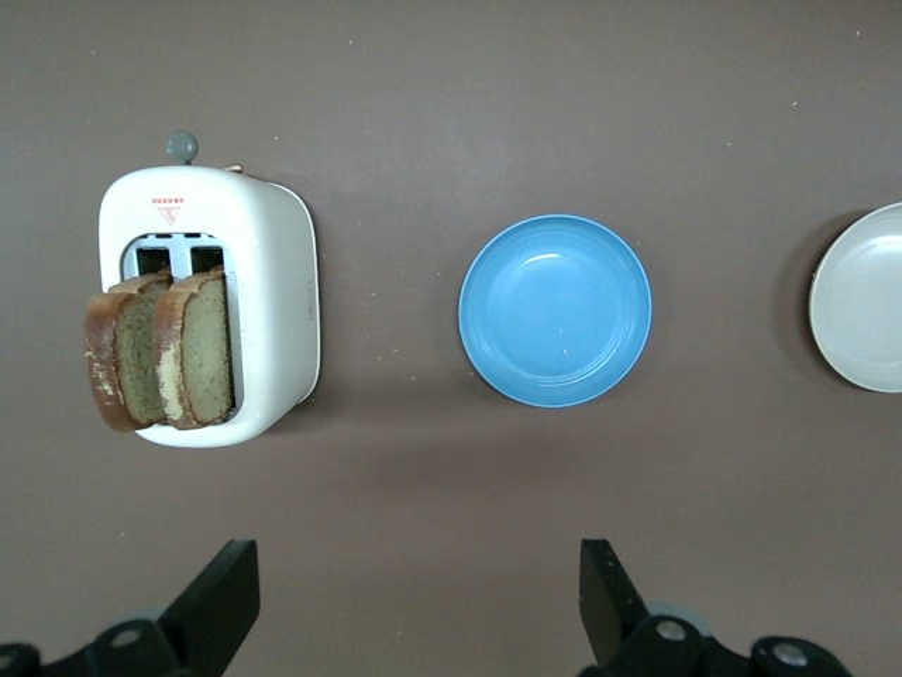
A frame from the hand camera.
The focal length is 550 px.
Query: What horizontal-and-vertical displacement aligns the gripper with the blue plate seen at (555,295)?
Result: 11 cm right, 8 cm up
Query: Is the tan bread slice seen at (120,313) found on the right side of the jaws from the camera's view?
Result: No
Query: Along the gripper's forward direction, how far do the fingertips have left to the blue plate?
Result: 42 cm
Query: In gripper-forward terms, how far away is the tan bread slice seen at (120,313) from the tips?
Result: 20 cm
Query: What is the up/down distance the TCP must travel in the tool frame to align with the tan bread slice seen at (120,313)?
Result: 7 cm up
